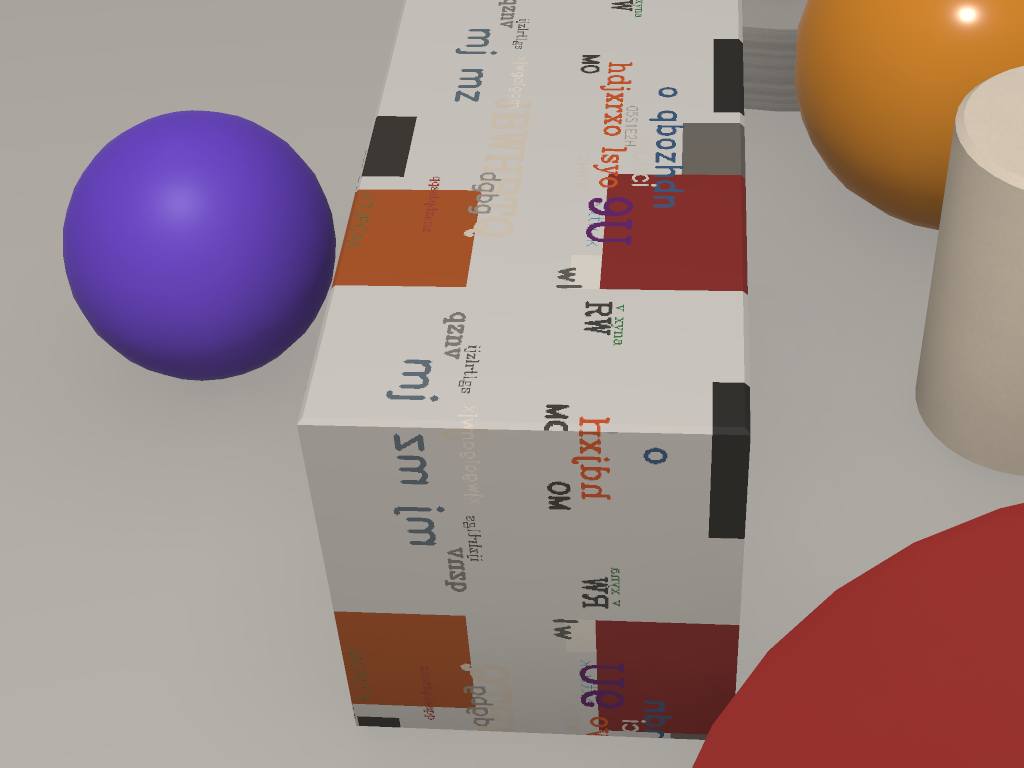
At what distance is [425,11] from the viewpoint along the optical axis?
1.096ft

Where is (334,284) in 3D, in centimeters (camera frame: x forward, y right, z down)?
(27.5, -2.9, -1.6)

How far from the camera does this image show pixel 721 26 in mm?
324

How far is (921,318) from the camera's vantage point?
0.376 meters

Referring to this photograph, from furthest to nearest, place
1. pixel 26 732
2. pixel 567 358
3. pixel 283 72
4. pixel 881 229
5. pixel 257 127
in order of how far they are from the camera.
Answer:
pixel 283 72 → pixel 881 229 → pixel 257 127 → pixel 26 732 → pixel 567 358

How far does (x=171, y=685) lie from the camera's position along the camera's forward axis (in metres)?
0.314

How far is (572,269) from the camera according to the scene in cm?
27.4

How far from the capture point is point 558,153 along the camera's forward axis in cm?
29.8

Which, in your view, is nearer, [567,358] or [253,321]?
[567,358]

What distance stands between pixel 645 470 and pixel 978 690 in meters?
0.080

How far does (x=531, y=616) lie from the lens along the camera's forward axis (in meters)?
0.279

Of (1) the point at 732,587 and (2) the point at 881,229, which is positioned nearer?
(1) the point at 732,587

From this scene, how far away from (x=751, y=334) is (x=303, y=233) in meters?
0.101

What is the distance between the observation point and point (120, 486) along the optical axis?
352 mm

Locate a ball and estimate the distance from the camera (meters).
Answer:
(199, 245), 0.335 meters

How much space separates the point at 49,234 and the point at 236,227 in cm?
9.8

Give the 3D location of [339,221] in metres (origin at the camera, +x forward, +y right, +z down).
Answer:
(0.413, -0.042, -0.039)

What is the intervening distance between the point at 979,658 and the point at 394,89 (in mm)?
145
